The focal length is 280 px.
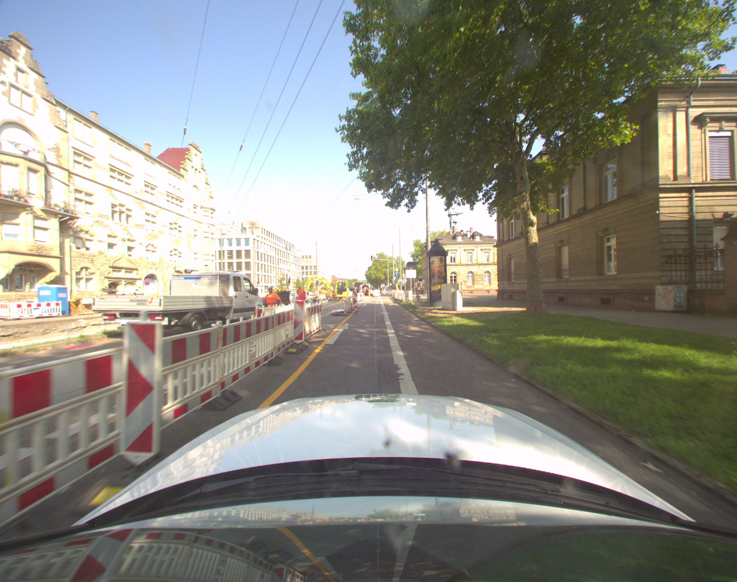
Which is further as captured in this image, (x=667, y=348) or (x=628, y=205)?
(x=628, y=205)

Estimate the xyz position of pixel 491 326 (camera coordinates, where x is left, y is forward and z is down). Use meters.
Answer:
(-4.15, 9.70, 1.28)

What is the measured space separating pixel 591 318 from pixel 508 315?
2859 millimetres

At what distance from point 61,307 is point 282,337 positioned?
2325cm

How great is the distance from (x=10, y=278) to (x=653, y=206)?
4116 cm

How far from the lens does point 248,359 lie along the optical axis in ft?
15.1

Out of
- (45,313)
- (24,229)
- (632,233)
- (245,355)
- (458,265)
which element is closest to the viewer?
(245,355)

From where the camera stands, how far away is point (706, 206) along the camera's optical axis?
11.9 m

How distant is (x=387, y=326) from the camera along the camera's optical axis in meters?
11.8

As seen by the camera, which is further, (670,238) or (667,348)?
(670,238)

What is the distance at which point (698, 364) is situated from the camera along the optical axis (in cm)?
445

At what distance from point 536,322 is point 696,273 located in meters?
8.53

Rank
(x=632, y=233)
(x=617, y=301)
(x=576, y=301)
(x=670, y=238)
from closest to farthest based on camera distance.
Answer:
(x=670, y=238) → (x=632, y=233) → (x=617, y=301) → (x=576, y=301)

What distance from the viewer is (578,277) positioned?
1680cm

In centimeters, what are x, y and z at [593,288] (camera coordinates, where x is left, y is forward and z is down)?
(-1249, 1564, -3)

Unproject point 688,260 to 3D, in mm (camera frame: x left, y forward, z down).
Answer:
(-13460, 11802, -1238)

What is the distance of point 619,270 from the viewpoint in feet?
45.6

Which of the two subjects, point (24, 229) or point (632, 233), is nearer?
point (632, 233)

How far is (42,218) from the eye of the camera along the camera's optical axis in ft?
72.9

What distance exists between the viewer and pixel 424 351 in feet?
22.5

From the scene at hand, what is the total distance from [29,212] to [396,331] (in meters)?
30.3

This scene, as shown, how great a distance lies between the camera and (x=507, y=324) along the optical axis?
9676mm

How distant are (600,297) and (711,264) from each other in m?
4.11
